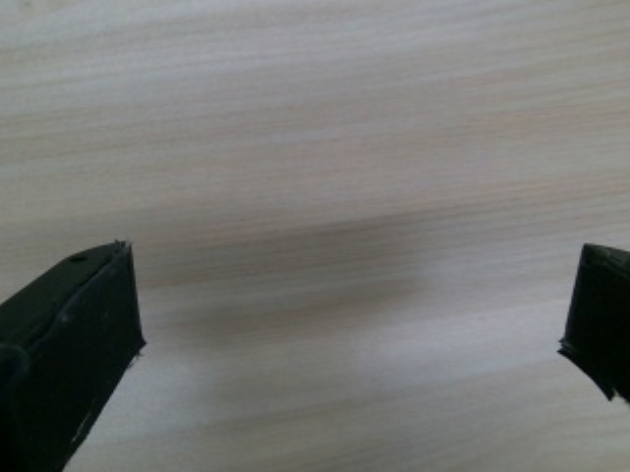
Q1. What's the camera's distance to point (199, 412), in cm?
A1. The camera is 12.8 centimeters from point (199, 412).

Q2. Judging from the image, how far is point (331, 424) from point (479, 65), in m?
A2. I get 0.121 meters.

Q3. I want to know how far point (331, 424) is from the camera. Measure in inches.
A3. Its depth is about 5.2 inches.

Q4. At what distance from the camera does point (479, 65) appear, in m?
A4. Estimated at 0.140 meters.

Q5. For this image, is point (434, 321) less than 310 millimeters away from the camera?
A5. Yes.

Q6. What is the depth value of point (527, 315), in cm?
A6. About 14.2 centimeters from the camera.

